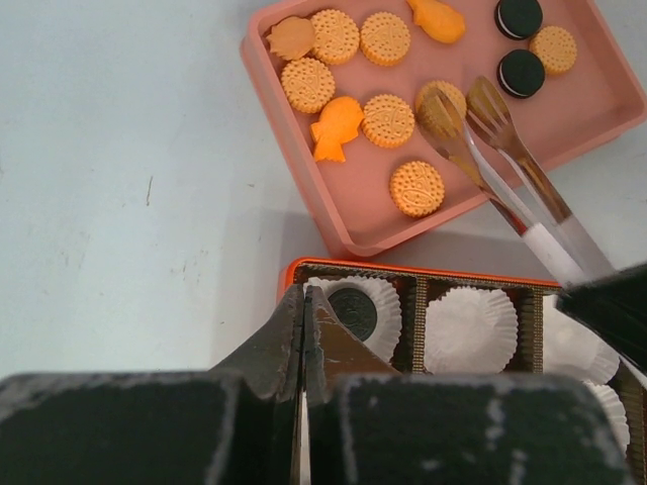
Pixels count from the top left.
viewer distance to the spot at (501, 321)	0.381 meters.
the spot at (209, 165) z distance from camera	0.367 meters.
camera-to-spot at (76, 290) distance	0.330 meters.
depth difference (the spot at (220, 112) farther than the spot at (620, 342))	0.119 meters.
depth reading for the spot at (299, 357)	0.092 meters.
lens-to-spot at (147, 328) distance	0.336 meters.
